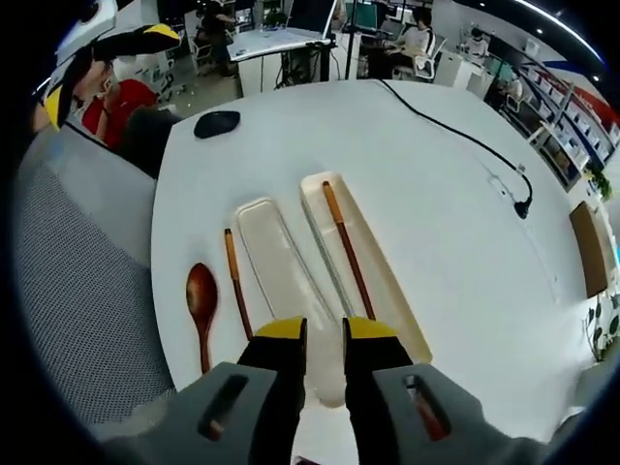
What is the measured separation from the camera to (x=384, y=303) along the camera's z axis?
0.18 meters

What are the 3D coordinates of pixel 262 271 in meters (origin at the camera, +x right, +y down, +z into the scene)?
(-0.060, 0.046, 0.204)

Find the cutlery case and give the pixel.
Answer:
(388, 291)

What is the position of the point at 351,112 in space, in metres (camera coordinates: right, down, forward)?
(0.064, -0.233, 0.368)

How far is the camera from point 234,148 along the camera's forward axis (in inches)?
12.05

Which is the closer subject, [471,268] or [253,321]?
[253,321]

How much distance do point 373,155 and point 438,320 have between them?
249mm

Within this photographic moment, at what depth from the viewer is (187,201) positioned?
0.822 ft

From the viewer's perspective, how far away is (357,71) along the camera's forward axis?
1.75m

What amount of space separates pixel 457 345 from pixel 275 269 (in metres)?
0.22

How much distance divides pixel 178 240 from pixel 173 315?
9.6 cm

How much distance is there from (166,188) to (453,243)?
43.7 centimetres

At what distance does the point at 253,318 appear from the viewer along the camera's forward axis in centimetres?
17.9

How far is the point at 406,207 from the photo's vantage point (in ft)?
0.82

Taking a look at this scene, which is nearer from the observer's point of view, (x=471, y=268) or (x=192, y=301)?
(x=192, y=301)

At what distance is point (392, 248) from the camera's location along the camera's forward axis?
0.722ft

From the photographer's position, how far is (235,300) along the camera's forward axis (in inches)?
7.35
